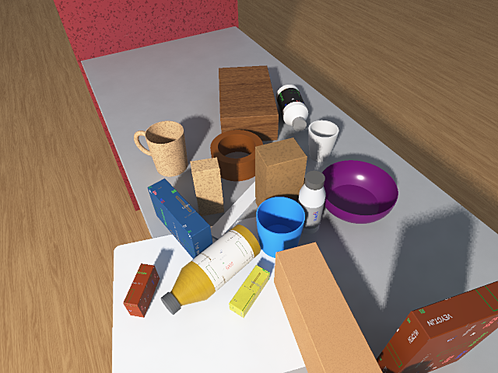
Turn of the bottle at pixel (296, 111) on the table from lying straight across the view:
82 degrees
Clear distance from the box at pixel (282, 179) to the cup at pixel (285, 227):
10 mm
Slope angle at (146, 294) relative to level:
89 degrees
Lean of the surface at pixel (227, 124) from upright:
0 degrees
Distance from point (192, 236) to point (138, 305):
119 mm
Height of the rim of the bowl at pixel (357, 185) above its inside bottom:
44 mm
